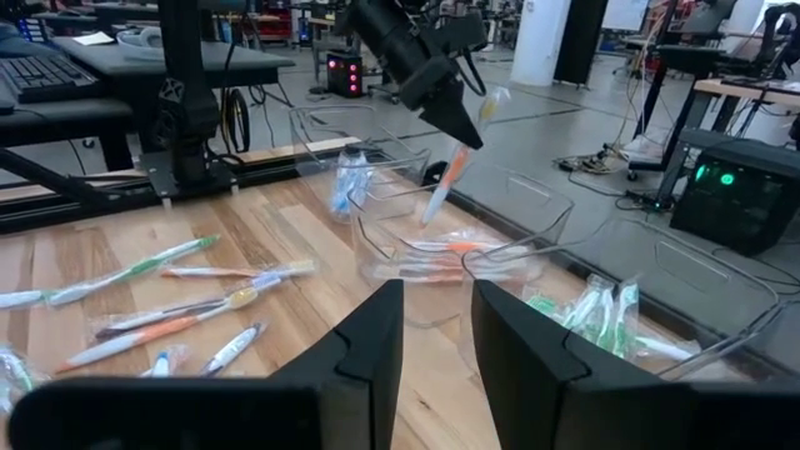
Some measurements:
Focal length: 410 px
What planar nudge makes the fingers point straight at the toothbrush near (240, 299)? 0.190 m left, 0.181 m down
Please estimate how far the toothbrush near (240, 299) lies ahead of the gripper tips along its pointing axis. 0.300 m
